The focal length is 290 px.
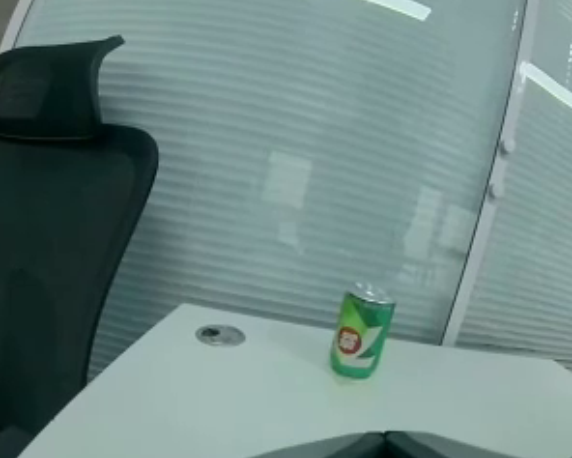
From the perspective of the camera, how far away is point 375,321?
31.3cm

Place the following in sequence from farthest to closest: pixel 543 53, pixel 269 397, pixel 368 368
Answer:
pixel 543 53
pixel 368 368
pixel 269 397

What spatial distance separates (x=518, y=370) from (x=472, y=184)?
0.390 m

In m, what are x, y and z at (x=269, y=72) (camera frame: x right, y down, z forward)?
(-0.041, -0.285, 0.542)

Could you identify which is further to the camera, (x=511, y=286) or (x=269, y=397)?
(x=511, y=286)

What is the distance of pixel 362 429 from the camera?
230 millimetres

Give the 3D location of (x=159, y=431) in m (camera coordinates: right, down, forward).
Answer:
(-0.115, 0.155, 0.209)

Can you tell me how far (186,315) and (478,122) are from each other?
642mm

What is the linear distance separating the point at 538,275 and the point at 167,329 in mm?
749

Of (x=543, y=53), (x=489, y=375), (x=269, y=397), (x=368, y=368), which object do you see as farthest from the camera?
(x=543, y=53)

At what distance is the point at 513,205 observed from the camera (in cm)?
49.8

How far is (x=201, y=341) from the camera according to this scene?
1.259 ft

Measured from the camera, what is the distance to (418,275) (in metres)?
0.531

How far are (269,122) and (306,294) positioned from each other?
0.322 meters

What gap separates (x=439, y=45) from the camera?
507 millimetres

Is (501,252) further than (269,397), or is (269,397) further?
(501,252)

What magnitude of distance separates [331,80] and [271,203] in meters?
0.251

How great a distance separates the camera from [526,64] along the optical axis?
18.64 inches

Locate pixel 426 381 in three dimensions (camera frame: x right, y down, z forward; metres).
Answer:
(0.185, 0.210, 0.330)

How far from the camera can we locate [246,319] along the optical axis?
1.571 feet

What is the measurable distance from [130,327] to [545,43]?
110.5 cm

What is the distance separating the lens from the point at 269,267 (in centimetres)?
55.7

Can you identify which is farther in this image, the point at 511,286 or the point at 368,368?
the point at 511,286
